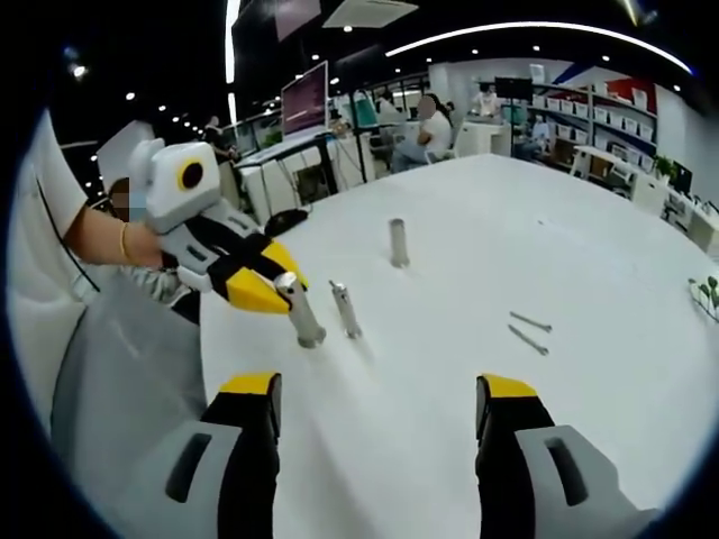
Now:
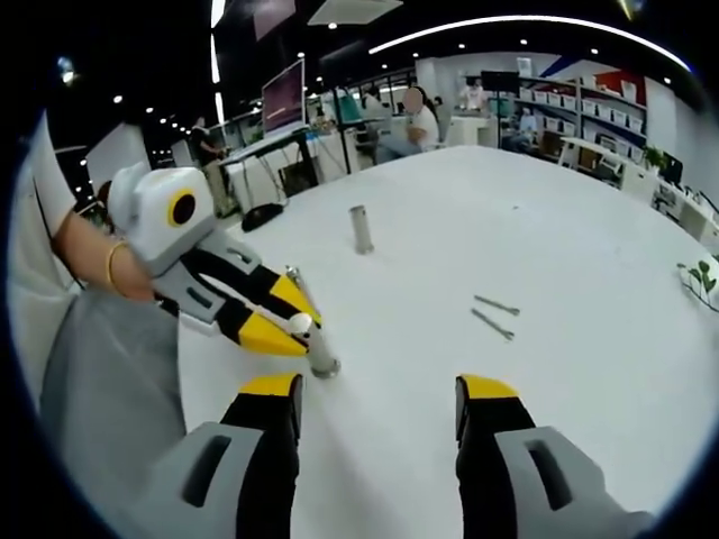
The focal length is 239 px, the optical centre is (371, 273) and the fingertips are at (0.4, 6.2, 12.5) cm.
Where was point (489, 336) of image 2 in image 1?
[525, 352]
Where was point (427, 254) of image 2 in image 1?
[462, 269]
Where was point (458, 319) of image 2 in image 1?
[494, 335]
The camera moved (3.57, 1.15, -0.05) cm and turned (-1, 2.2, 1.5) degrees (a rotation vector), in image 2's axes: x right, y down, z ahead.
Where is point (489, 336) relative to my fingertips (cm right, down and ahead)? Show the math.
In image 1: (525, 352)
Lens distortion: too large to triangulate
Depth by eye ≈ 19.5 cm
Right of the camera ≈ 10.8 cm
Down from the camera ≈ 5.9 cm
From the fingertips = (right, down, depth) - fingertips = (10.8, 5.9, 19.5) - (0.4, 6.2, 12.5) = (10.4, -0.3, 7.0) cm
If I closed now, would that point be between the fingertips? no
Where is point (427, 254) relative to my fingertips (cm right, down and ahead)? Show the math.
In image 1: (462, 269)
Lens distortion: too large to triangulate
Depth by eye ≈ 30.7 cm
Right of the camera = (x - centre x) * depth / focal length = (427 - 371) * 30.7 / 239 = 7.2 cm
Down from the camera = (y - centre y) * depth / focal length = (254 - 273) * 30.7 / 239 = -2.4 cm
From the fingertips = (right, down, depth) - fingertips = (7.2, -2.4, 30.7) - (0.4, 6.2, 12.5) = (6.8, -8.6, 18.2) cm
If I closed now, would that point be between the fingertips? no
